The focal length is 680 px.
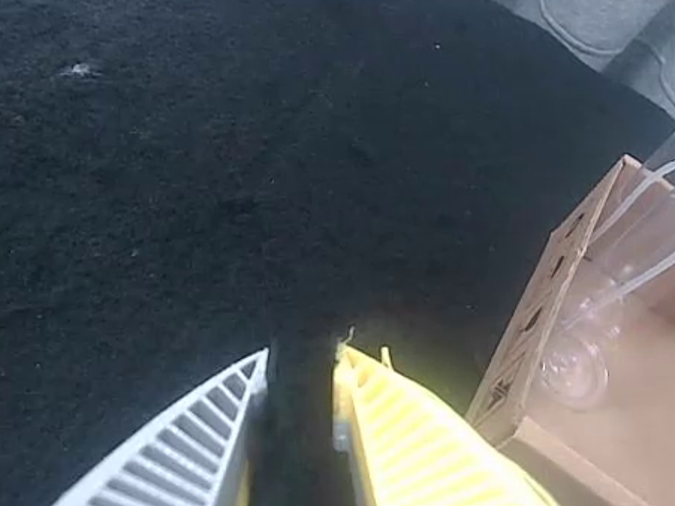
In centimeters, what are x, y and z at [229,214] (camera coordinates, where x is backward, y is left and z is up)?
(-26.6, 4.2, 1.5)

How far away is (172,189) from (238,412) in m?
0.17

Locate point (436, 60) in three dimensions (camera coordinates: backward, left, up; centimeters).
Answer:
(-38.4, -5.6, 10.9)

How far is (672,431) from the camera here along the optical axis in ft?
0.88

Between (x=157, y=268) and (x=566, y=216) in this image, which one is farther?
(x=566, y=216)

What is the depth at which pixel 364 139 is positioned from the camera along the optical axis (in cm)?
32.1

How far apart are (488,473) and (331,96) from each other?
0.26 meters

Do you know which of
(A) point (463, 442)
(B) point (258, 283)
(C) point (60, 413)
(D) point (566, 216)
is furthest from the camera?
(D) point (566, 216)

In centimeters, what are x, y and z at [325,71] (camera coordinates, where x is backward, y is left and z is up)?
(-34.4, 0.6, 9.2)

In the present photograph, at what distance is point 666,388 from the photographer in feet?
0.92

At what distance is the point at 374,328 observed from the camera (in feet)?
0.84

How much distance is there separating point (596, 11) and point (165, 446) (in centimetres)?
59.0

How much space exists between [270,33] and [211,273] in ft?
0.51

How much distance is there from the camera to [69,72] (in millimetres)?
285

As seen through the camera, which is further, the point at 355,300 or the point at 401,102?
the point at 401,102

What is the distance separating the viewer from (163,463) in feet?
0.32

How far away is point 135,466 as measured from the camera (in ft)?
0.32

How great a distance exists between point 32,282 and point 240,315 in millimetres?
68

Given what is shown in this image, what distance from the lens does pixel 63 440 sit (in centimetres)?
19.6

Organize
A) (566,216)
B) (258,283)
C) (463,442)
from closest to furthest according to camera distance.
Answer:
(463,442), (258,283), (566,216)

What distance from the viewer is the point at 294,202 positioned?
0.921ft

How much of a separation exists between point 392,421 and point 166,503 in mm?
40

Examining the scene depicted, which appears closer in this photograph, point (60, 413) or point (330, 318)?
point (60, 413)
